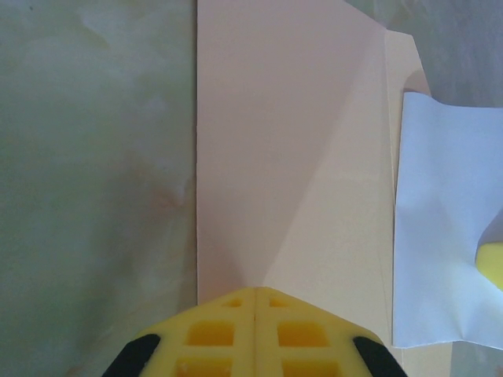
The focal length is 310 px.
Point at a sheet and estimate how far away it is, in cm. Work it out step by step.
Position in the image: (449, 190)
Edges: (447, 341), (449, 106)
Size in pixels = √((449 − 447)² + (341 − 106)²) = 235 px
True size ≈ 13.1 cm
Depth = focal length × true size / size in pixels = 310 × 13.1 / 235 = 17.3 cm
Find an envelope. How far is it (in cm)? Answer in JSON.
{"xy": [302, 80], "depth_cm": 12.0}
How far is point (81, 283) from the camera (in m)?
0.070
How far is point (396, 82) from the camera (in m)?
0.165
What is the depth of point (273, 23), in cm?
11.3
